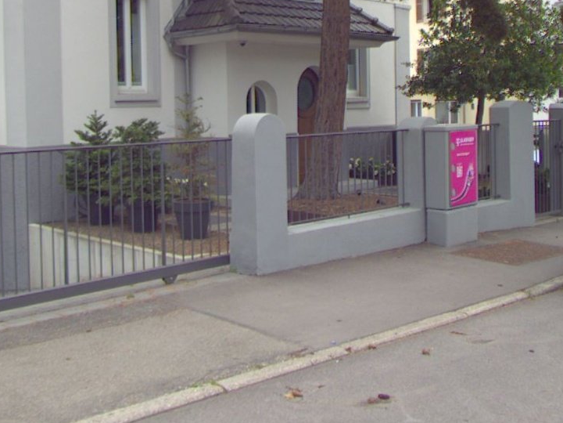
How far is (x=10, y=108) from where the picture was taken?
12.4 meters

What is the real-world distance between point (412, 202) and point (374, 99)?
931 cm

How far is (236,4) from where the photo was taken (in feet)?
42.8

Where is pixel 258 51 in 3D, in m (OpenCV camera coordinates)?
(-0.43, -2.90, 14.43)

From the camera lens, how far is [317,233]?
8366 millimetres

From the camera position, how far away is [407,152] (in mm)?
9839

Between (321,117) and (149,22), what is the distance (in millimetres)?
3970

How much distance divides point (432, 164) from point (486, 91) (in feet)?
25.3

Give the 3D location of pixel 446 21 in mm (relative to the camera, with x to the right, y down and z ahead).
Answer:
(3564, -3971, 16922)

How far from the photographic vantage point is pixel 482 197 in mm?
11265

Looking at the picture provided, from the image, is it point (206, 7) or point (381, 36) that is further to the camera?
point (381, 36)

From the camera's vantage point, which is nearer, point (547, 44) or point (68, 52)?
point (68, 52)

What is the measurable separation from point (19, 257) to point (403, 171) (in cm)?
651

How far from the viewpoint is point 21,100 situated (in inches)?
479

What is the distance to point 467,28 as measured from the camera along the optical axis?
16.5m

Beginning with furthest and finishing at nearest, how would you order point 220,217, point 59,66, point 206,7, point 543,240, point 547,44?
point 547,44 > point 206,7 > point 59,66 > point 543,240 > point 220,217

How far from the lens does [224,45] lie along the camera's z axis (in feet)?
45.5

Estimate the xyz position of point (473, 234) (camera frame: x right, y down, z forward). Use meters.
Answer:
(2.36, 0.26, 10.02)

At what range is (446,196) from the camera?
961 cm

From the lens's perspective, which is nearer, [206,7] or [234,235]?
[234,235]

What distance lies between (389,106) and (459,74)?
3.81 meters

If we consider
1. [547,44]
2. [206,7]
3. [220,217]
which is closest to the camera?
[220,217]

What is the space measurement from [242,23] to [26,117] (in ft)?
12.6
